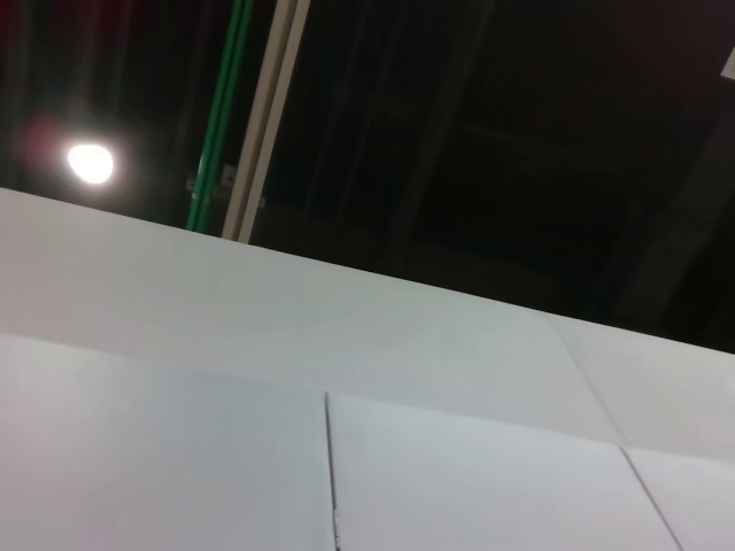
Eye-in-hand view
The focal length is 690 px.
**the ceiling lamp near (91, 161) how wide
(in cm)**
14.3

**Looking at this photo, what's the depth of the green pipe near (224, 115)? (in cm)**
222.5

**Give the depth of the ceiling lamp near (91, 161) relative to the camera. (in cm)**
226.6

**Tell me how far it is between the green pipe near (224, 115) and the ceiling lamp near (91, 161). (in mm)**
461

